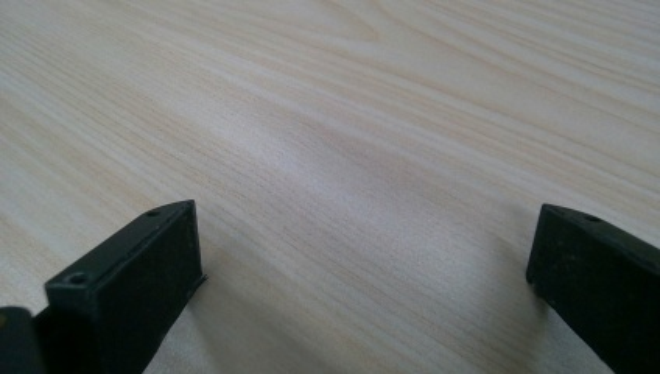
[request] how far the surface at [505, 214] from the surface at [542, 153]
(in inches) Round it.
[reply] 1 in
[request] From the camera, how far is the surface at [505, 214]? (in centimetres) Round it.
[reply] 11 cm
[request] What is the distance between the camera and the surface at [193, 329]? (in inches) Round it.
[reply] 4 in
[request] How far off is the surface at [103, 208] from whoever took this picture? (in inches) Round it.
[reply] 4 in
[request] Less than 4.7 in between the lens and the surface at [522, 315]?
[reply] Yes
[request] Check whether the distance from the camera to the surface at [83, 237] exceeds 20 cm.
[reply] No
